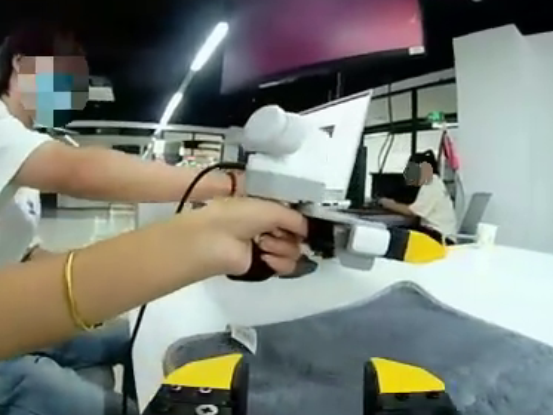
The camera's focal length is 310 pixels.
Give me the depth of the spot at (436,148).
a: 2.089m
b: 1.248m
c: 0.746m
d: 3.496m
d: 3.496m

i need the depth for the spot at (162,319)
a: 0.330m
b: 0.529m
a: 0.330m

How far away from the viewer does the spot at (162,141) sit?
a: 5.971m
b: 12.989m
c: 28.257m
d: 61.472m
a: 5.971m

